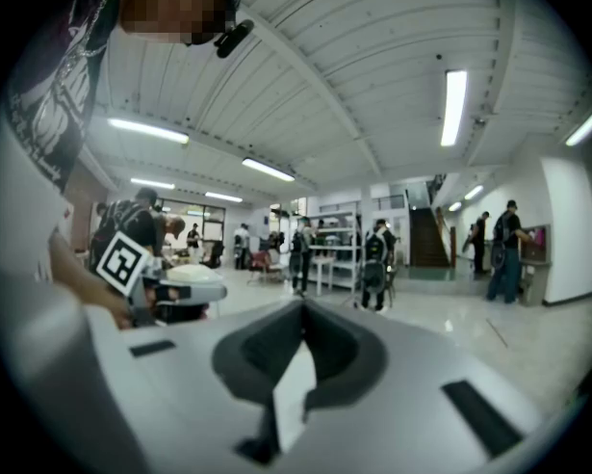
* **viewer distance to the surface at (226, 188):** 4.2 metres
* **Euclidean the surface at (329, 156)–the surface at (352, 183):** 1.2 metres
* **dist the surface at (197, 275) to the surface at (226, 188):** 3.8 metres
